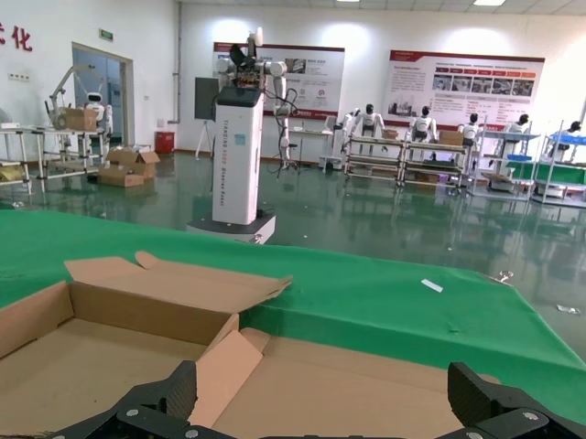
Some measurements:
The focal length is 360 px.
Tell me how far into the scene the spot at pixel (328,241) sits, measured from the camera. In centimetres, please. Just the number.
325

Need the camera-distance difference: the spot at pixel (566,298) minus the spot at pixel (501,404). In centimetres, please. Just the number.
235

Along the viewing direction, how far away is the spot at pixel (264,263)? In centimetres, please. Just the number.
73

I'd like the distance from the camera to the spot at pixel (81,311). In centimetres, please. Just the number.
49

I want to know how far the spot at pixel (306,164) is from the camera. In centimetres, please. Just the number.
669

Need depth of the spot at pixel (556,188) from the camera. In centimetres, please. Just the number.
520

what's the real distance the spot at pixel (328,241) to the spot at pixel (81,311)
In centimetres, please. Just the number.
282

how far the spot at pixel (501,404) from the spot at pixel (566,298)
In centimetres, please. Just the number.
301

